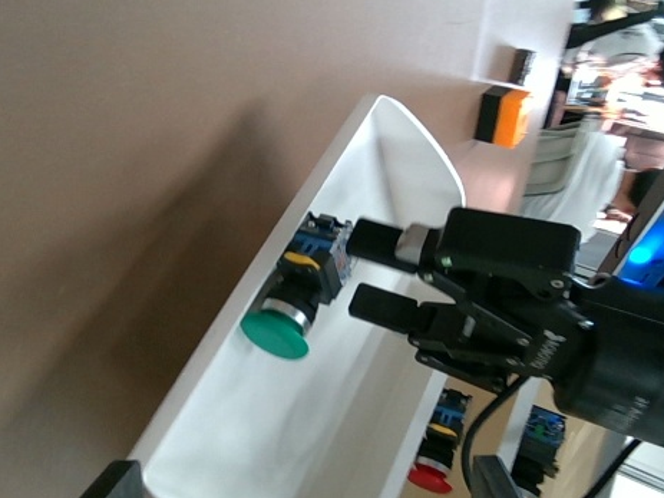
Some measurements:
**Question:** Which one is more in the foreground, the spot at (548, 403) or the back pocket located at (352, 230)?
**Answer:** This image doesn't seem to have a back pocket in it.

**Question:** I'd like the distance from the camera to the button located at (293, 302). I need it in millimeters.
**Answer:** 292 millimetres

